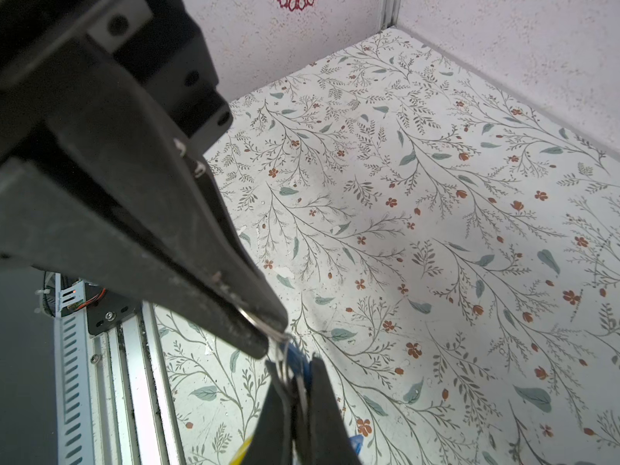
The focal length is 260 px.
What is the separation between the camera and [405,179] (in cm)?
42.7

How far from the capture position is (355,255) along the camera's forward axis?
0.375m

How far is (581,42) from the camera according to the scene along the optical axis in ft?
1.373

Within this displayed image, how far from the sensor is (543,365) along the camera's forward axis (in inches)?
11.68

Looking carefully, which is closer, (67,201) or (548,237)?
(67,201)

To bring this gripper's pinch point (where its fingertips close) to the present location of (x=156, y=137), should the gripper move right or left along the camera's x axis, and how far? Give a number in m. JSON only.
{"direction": "left", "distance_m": 0.033}

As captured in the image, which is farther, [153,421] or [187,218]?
[153,421]

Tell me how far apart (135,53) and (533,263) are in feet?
1.465

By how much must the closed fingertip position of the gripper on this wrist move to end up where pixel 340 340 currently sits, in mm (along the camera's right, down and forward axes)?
(41, 75, 229)

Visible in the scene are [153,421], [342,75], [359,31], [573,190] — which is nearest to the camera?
[153,421]

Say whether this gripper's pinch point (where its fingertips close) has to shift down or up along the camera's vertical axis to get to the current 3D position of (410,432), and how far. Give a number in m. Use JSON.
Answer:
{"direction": "down", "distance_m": 0.146}

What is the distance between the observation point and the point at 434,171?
0.429 m

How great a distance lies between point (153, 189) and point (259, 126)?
49.9 cm

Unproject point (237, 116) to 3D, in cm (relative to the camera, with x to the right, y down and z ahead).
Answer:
(-15.4, -23.1, 54.1)

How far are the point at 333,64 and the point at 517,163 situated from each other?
419 millimetres

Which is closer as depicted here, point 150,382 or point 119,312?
point 150,382

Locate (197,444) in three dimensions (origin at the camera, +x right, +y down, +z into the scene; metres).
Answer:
(-0.125, 0.218, 0.288)

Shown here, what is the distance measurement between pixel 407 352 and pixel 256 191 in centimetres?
31.3

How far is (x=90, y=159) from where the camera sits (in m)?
0.056

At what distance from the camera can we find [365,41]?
627 millimetres

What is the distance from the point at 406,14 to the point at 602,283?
0.660 metres

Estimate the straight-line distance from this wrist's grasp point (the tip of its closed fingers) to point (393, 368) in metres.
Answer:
0.253

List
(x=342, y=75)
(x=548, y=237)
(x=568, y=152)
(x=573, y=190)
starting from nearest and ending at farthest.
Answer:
(x=548, y=237) → (x=573, y=190) → (x=568, y=152) → (x=342, y=75)

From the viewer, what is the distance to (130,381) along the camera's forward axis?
323 mm

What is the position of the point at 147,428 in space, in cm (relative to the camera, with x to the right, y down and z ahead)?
(-18.7, 21.0, 29.7)

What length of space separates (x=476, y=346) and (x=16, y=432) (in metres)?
0.553

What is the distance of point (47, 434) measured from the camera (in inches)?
11.88
